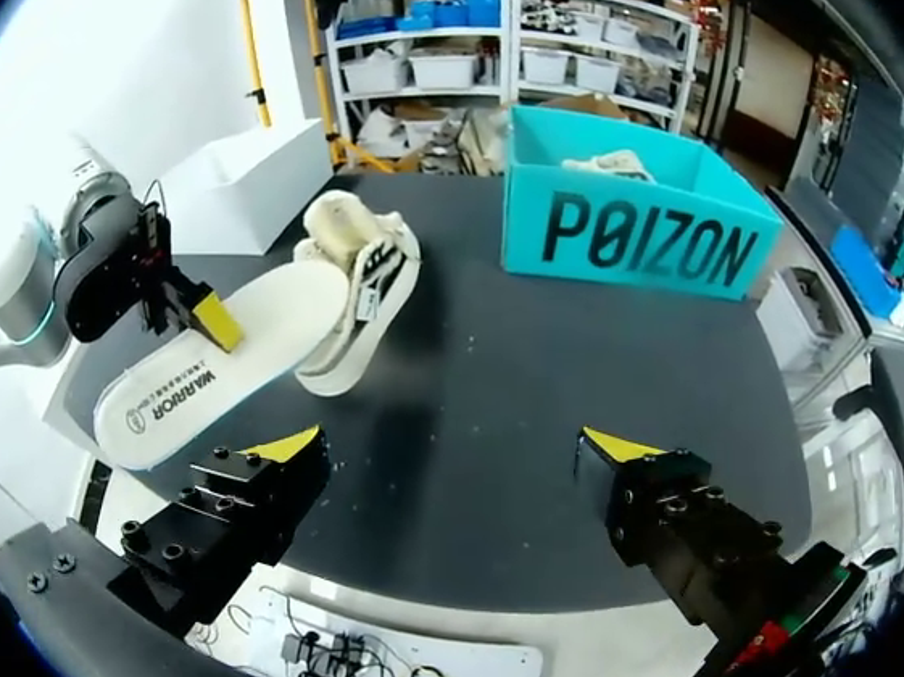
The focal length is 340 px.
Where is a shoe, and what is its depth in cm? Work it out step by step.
Position in the image: (376, 249)
Edge pixels: (356, 197), (356, 381)
Span in the image = 381 − 197 = 184 px
True span ≈ 19.0 cm
Depth = focal length × true span / span in the image = 340 × 19.0 / 184 = 35.1 cm
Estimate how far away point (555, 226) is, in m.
0.38
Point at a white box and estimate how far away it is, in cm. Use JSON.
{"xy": [543, 63], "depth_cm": 160.7}
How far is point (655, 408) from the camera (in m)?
0.31
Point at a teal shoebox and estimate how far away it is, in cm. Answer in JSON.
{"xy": [698, 231], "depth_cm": 33.6}
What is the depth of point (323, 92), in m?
1.63
